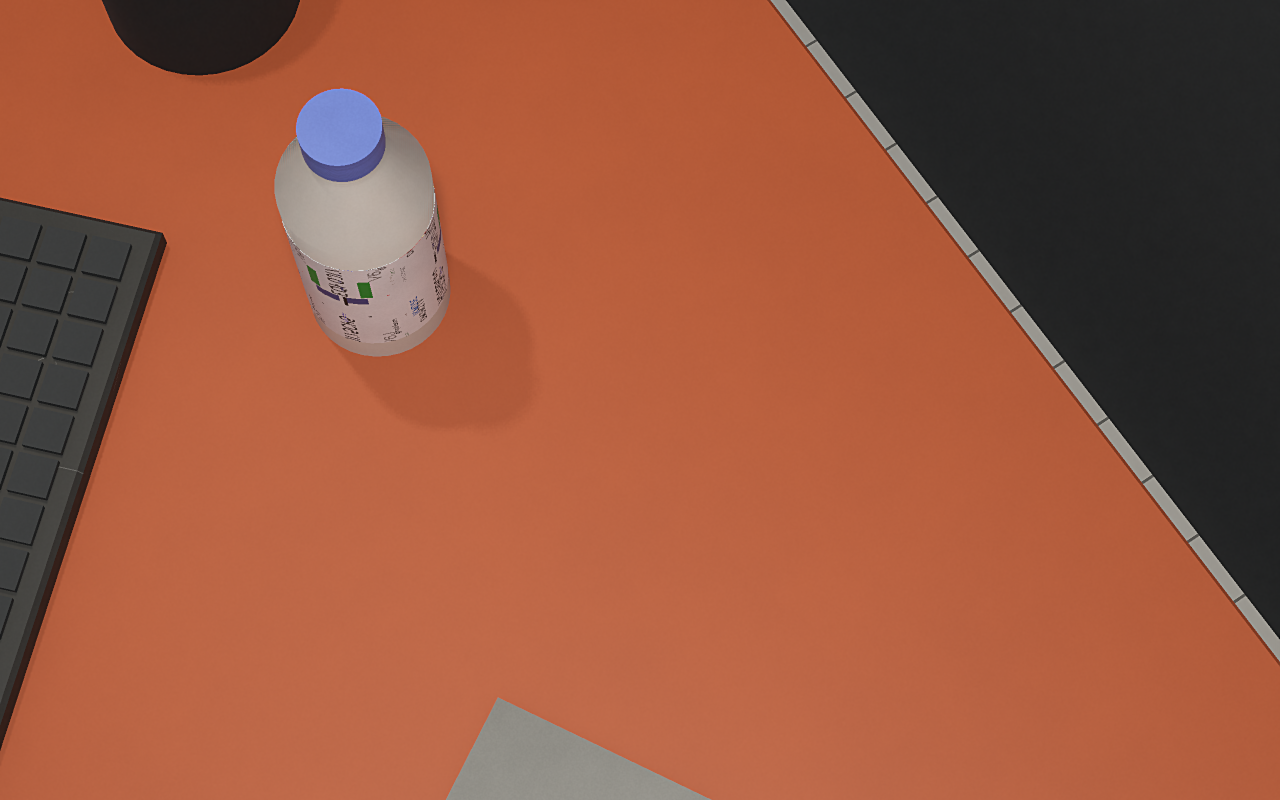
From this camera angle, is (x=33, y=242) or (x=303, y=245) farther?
(x=33, y=242)

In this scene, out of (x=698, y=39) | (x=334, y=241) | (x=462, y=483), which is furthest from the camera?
(x=698, y=39)

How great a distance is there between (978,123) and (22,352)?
77.1cm

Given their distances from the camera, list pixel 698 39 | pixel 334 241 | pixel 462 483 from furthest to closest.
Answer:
pixel 698 39
pixel 462 483
pixel 334 241

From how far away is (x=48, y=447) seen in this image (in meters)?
0.87

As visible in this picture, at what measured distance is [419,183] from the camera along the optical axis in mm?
809

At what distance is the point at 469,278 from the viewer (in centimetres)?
91.5

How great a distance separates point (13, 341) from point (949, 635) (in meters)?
0.39

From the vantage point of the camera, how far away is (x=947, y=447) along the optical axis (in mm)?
893

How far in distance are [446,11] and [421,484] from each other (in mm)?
214

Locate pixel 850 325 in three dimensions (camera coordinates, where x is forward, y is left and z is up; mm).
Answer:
(911, -86, 31)

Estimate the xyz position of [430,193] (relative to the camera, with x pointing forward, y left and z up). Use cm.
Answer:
(81.5, 7.7, 7.6)

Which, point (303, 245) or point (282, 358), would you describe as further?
point (282, 358)

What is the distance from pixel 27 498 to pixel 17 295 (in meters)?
0.09

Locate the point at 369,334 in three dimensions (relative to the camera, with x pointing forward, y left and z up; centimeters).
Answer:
(88.0, 10.7, 2.6)

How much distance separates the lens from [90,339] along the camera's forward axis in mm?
886

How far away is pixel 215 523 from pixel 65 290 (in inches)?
4.46

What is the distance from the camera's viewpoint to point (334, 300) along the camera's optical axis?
0.85 metres

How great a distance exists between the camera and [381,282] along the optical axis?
834 mm

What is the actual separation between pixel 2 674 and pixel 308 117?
248mm

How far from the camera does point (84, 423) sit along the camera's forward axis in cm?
87.7

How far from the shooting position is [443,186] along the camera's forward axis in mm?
929
